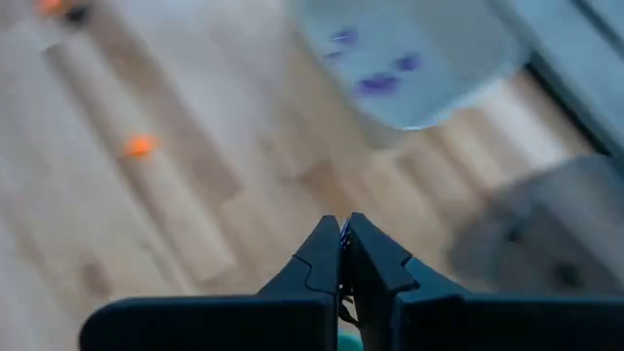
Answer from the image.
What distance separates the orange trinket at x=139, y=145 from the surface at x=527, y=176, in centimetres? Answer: roughly 38.8 centimetres
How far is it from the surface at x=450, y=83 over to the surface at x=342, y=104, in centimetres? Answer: roughly 12.0 centimetres
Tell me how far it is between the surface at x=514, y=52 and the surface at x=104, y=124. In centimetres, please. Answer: roughly 37.2 centimetres
